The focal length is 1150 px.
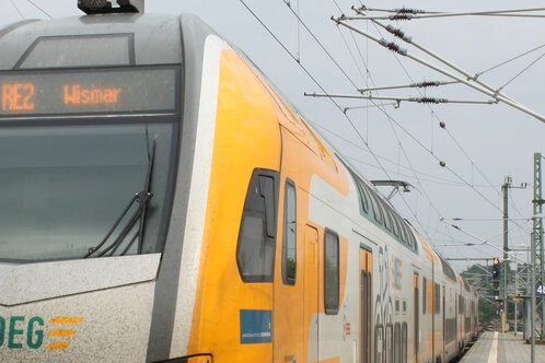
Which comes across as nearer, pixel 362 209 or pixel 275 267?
pixel 275 267

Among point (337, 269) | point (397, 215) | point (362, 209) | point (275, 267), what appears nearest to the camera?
point (275, 267)

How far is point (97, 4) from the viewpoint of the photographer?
7.45m

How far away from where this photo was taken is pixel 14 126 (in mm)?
6412

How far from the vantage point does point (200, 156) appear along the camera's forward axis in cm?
607

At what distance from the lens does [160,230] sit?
5871 millimetres

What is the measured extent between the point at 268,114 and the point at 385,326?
6.13m

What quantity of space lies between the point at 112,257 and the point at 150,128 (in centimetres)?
85

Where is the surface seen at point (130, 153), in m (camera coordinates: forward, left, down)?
(6.22, 0.77, -0.15)

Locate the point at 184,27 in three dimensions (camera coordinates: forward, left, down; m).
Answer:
(6.81, 0.52, -0.90)

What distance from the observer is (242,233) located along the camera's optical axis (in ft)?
20.2

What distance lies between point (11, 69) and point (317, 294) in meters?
2.66

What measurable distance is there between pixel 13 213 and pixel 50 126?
578mm

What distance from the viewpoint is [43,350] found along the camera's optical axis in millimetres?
5563

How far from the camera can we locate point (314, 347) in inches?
305

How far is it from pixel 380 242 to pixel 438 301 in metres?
12.3

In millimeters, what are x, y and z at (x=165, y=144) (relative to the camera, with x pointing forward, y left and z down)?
(6193, 575, -198)

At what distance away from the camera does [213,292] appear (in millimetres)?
5741

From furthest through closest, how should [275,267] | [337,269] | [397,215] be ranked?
[397,215]
[337,269]
[275,267]

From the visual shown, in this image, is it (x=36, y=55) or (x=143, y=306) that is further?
(x=36, y=55)

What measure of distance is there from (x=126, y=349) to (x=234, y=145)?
1364 millimetres

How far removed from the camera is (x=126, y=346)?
5528mm

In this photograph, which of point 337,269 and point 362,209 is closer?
point 337,269
